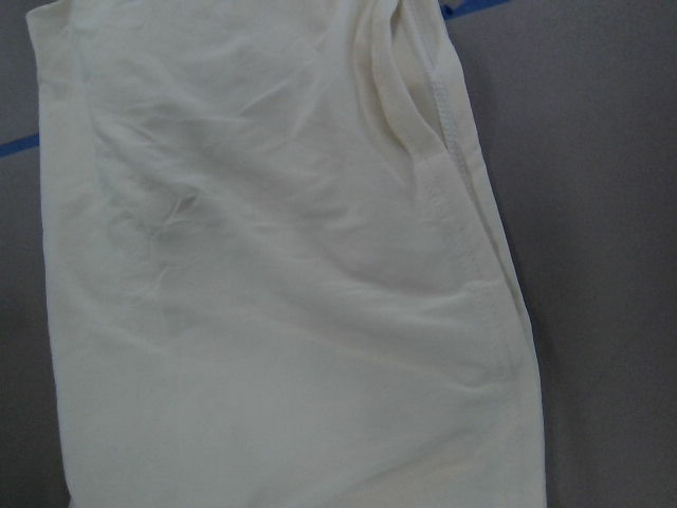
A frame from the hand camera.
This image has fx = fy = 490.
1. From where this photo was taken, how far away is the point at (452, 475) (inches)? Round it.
The point at (452, 475) sits about 11 in away.
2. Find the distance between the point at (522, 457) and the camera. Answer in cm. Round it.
Close to 26 cm.
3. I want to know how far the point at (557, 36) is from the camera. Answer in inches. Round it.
That's 11 in.
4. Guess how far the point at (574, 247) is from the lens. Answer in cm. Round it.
It's 27 cm away.
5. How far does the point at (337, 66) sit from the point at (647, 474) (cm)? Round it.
Looks like 29 cm.
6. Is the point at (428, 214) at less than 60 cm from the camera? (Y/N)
Y
